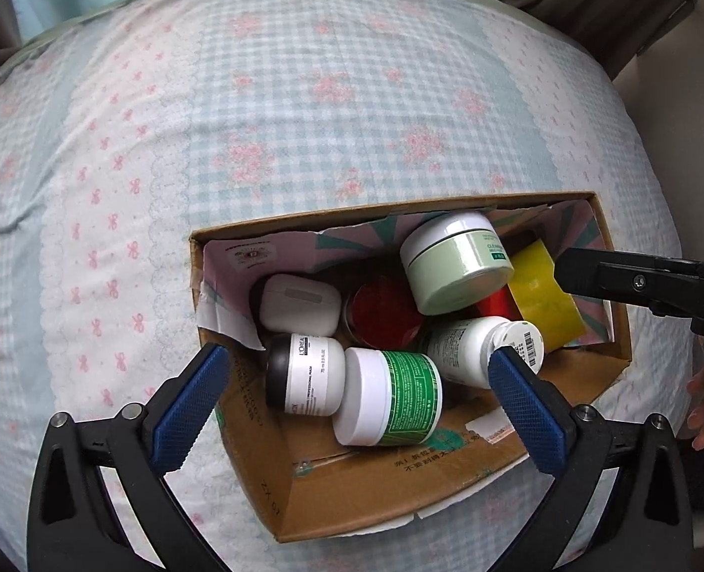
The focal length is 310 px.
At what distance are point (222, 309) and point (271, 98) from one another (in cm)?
21.7

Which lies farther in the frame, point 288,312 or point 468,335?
point 288,312

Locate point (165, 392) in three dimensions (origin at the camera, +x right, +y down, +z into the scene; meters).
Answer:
(-0.060, 0.035, 0.082)

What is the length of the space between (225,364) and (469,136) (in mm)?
317

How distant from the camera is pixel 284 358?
0.585 feet

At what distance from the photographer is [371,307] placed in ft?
0.671

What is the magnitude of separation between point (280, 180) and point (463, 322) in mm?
183

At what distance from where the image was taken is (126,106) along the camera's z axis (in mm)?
217

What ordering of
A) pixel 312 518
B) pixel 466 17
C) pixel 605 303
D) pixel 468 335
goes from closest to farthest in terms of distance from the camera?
pixel 312 518 → pixel 468 335 → pixel 605 303 → pixel 466 17

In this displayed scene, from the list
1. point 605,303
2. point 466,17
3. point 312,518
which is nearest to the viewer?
point 312,518

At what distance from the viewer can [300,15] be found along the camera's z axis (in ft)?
0.885

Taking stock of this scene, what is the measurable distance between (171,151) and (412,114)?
0.242 m

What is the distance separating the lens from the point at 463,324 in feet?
0.654

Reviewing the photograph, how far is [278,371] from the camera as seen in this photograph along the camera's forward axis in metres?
0.176

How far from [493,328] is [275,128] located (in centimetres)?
24.2

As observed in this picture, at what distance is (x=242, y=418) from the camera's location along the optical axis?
14.5 centimetres

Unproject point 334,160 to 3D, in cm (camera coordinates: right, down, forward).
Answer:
(-1.6, -10.9, 25.4)

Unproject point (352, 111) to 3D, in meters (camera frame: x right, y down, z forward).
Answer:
(0.000, -0.170, 0.265)

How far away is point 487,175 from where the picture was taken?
0.287 m

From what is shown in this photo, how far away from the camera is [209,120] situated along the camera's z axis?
235 mm

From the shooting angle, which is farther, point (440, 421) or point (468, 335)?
point (440, 421)

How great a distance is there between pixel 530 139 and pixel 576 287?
0.794 feet

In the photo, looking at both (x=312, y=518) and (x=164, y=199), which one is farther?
(x=164, y=199)
